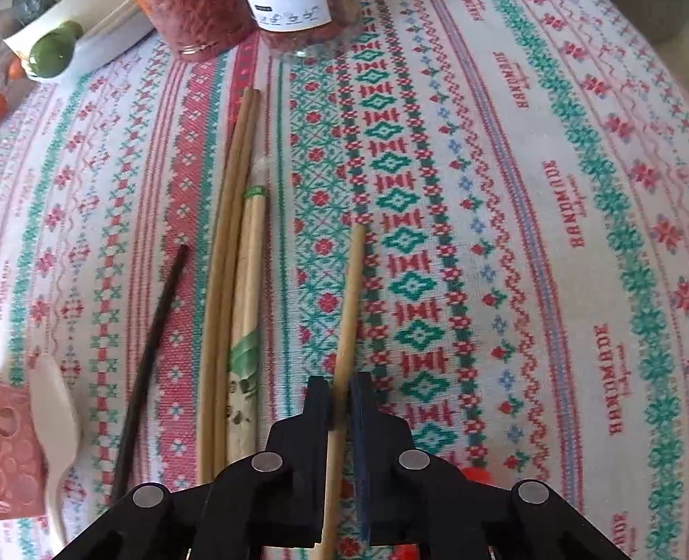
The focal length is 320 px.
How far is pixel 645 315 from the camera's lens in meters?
0.114

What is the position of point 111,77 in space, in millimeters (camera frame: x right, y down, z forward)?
(-174, -152, 214)

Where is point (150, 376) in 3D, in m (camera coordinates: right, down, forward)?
(-0.080, 0.040, 0.139)

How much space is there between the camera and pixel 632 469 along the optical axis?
9.7 cm

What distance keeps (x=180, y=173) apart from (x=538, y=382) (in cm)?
18.1

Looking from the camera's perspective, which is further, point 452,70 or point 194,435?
point 452,70

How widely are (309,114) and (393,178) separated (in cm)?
5.5

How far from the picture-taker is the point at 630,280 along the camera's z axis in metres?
0.120

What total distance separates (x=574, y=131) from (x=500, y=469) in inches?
5.85

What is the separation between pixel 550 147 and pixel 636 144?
0.175 feet

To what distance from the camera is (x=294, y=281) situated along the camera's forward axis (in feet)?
0.468

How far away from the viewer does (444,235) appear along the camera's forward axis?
0.456 ft

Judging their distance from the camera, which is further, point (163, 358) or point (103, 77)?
point (103, 77)

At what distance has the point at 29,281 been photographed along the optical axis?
16.8cm

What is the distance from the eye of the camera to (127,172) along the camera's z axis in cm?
17.8

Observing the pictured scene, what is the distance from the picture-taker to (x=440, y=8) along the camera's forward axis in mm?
183

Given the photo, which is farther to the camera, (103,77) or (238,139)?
(103,77)

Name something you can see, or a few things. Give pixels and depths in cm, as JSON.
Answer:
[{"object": "pale chopstick", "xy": [349, 311], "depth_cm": 13.3}, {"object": "black chopstick", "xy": [150, 363], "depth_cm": 14.1}, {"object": "white spoon", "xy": [55, 425], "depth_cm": 12.7}, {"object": "patterned tablecloth", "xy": [569, 192], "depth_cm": 13.6}]
